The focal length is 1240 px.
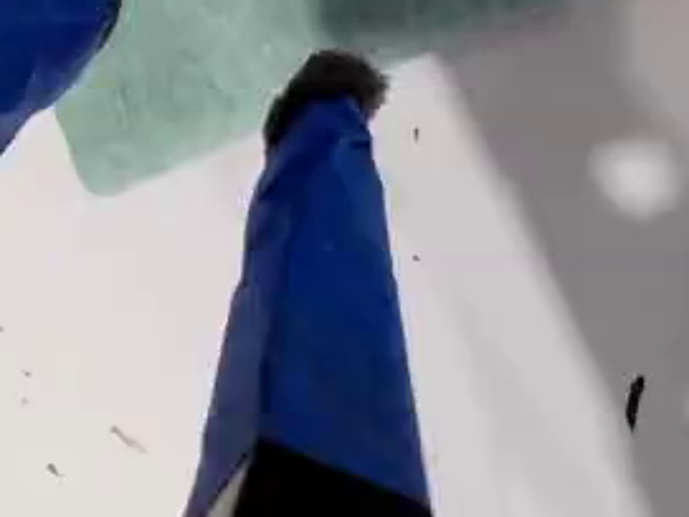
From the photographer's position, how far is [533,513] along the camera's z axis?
0.275 m

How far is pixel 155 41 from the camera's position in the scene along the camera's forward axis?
0.874 ft

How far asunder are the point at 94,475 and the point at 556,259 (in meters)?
0.153

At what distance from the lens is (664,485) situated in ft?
0.841

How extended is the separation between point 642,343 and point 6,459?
0.629 feet

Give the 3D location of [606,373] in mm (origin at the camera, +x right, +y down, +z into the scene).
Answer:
(52, 23, 253)

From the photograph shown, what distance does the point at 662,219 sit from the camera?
23.3 centimetres

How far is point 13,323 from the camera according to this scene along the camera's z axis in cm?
32.9

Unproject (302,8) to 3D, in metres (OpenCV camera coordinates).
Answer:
(-0.008, -0.050, 0.247)

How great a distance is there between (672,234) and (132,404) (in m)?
0.149

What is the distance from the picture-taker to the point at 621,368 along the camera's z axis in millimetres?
250

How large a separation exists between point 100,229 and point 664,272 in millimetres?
135

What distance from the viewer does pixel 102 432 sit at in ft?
1.079

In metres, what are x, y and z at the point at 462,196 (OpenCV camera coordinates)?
(0.024, -0.013, 0.251)

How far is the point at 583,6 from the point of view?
0.223 m

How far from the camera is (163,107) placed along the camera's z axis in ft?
0.898

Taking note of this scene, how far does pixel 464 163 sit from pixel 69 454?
6.00 inches

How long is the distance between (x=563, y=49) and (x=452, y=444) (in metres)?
0.095
